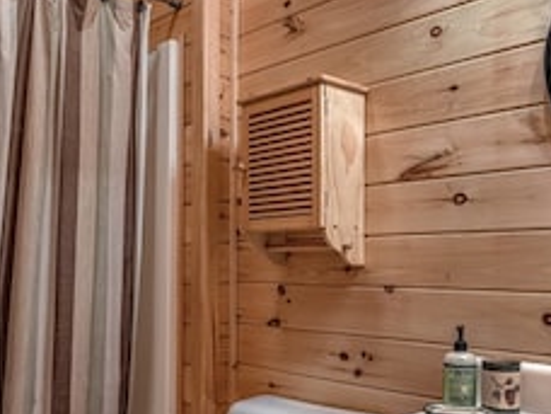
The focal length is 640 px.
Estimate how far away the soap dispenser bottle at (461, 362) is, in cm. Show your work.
Edge pixels: (463, 324), (462, 409)
True size ≈ 17.0 cm
Apparent size = √((463 - 462)² + (409 - 324)²) = 85 px
Distance from the camera = focal length × true size / apparent size = 640 × 17.0 / 85 = 128.0 cm
